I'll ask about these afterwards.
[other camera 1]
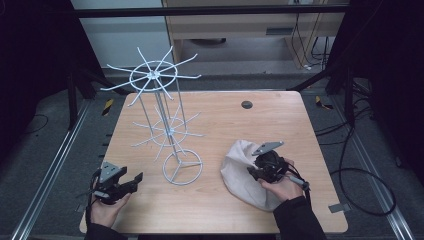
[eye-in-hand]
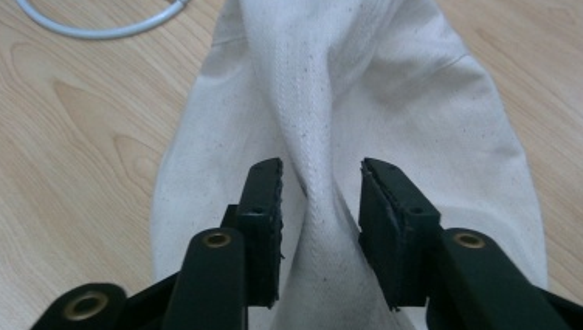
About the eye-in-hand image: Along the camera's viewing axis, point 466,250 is sixty-six millimetres out.
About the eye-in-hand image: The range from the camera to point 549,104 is two hundred twenty millimetres.
